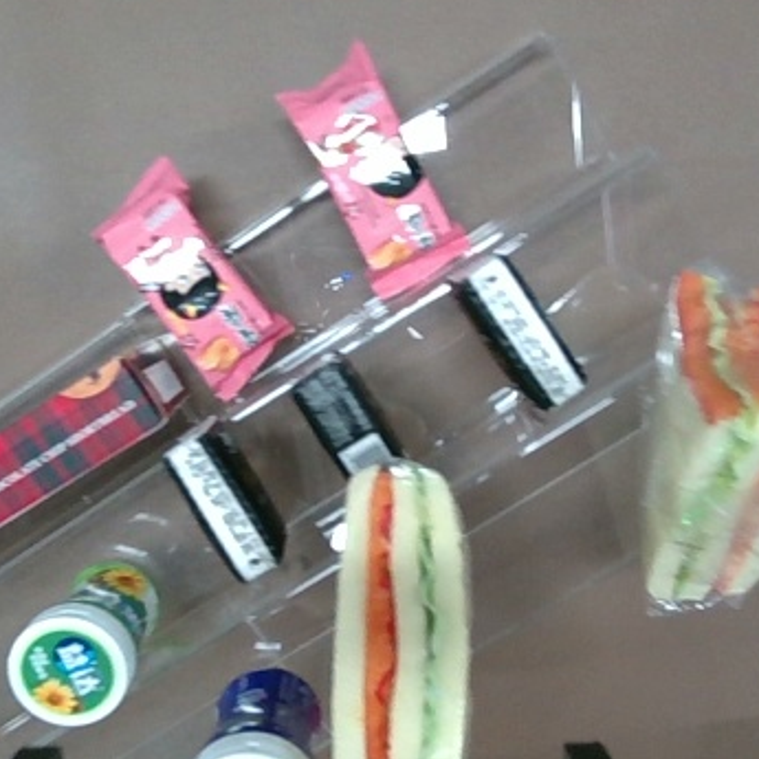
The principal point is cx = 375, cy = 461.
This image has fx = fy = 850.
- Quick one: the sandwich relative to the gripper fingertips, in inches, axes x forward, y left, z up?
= 7.3, -0.8, -0.8
